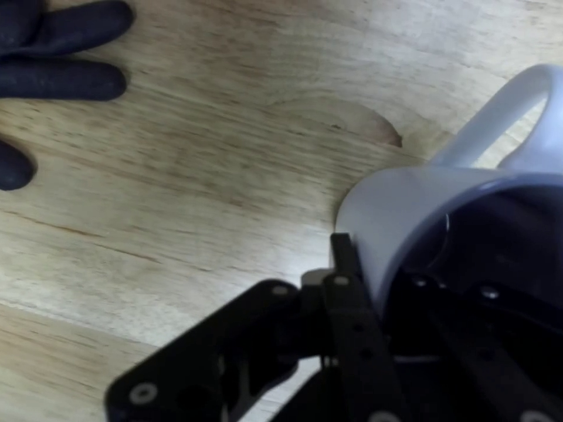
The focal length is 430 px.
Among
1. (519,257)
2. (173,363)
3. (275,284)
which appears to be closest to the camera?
(173,363)

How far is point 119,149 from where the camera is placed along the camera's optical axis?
236mm

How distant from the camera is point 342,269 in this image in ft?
0.450

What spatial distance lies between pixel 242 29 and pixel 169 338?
180 mm

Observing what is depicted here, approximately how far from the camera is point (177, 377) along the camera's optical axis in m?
0.089

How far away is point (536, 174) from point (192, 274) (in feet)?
0.608

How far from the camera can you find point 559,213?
6.04 inches

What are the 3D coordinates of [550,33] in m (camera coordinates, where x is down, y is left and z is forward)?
(-0.093, -0.141, 0.227)

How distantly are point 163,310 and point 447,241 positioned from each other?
0.167 metres

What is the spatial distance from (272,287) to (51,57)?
0.180 metres

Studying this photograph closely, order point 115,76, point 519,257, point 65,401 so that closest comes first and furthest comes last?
point 519,257
point 115,76
point 65,401

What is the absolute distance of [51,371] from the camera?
260 mm

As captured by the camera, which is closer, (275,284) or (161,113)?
(275,284)

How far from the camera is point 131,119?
23.3 cm

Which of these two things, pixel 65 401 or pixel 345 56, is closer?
pixel 345 56

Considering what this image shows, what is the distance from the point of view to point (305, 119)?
0.767 ft

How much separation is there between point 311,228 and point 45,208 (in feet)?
0.491

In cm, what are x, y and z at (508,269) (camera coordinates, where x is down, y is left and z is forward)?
(2.7, -10.2, 19.4)

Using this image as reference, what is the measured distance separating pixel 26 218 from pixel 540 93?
0.834ft

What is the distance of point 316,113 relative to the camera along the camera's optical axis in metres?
0.233

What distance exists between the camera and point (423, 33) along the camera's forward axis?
22.7 centimetres

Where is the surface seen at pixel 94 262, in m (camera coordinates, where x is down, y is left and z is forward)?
(0.030, 0.107, 0.247)
